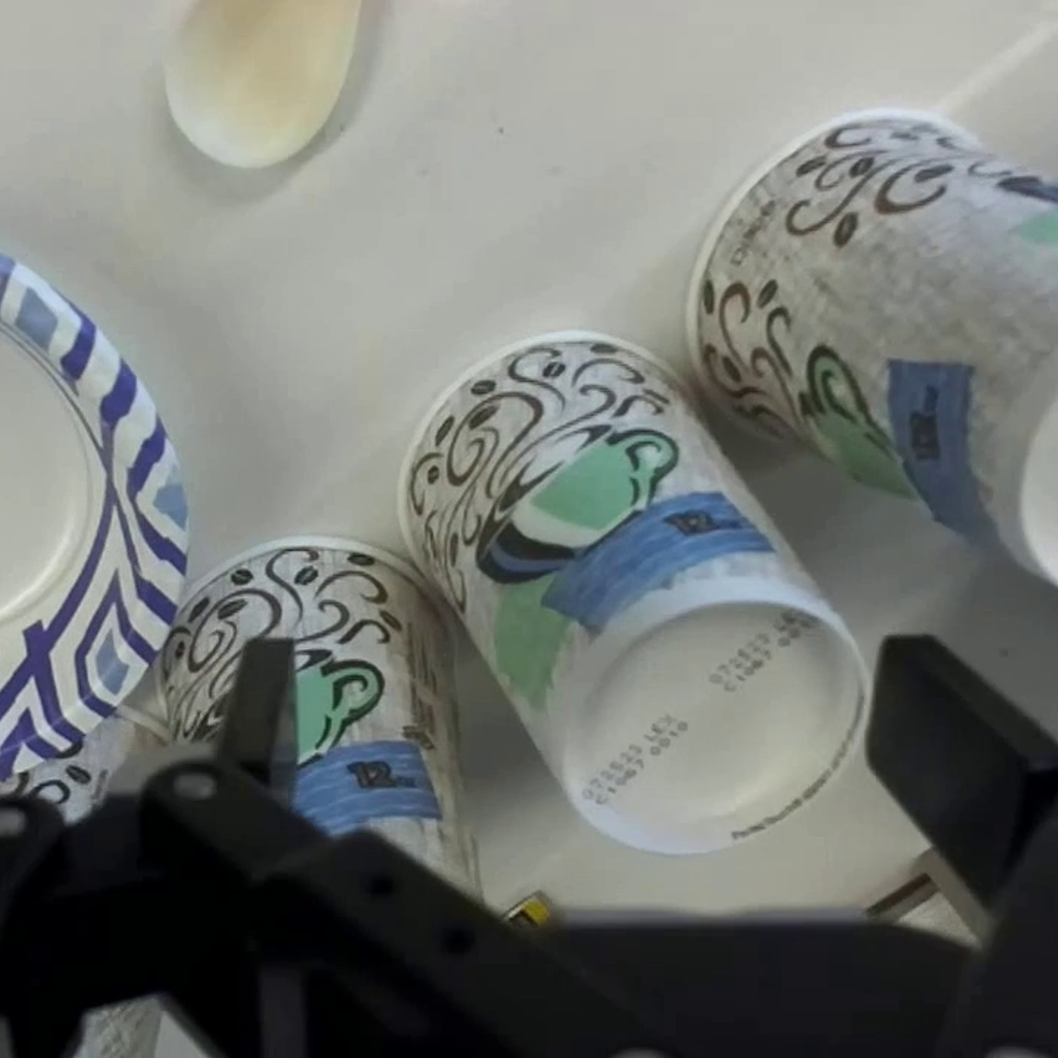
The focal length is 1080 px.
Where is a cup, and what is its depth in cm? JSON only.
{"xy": [594, 538], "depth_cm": 21.0}
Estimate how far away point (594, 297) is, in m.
0.28
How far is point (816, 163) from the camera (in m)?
0.26
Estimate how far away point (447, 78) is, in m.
0.25
